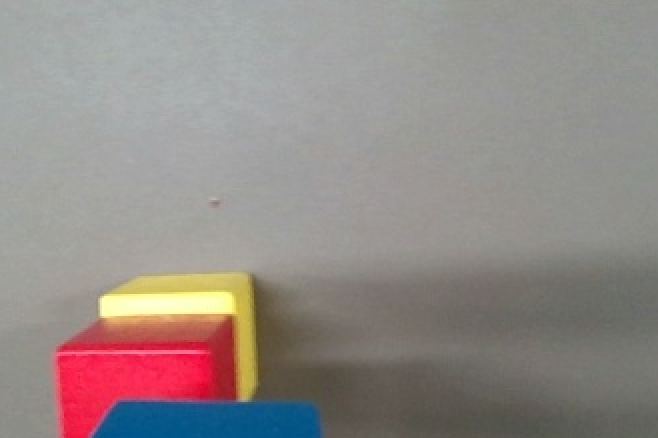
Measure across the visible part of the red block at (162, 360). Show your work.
Real size ~ 6.0 cm
Endpoints: (61, 402), (233, 332)
Size in pixels = sqrt((233 - 61)**2 + (402 - 332)**2) = 186 px
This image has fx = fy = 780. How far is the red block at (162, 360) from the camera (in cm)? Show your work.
Depth = focal length * real size / size in pixels = 780 * 6.0 / 186 = 25.2 cm
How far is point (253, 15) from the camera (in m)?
0.306
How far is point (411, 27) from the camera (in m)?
0.300
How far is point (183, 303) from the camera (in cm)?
27.7
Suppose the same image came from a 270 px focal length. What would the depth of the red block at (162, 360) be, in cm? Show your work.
Depth = focal length * real size / size in pixels = 270 * 6.0 / 186 = 8.7 cm
